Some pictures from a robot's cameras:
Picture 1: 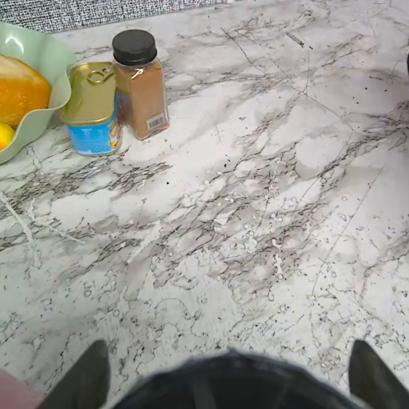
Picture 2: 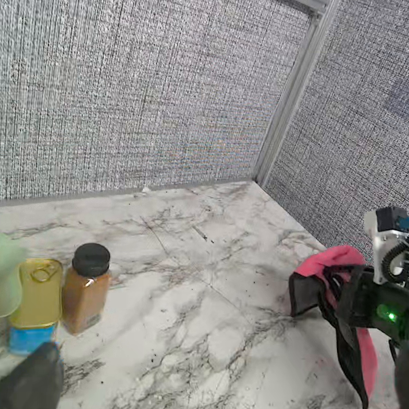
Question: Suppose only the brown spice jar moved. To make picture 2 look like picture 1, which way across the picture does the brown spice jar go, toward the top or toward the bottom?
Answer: Toward the top

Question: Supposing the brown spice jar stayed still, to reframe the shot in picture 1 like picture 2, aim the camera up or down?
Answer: Up

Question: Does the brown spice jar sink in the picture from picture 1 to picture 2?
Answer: Yes

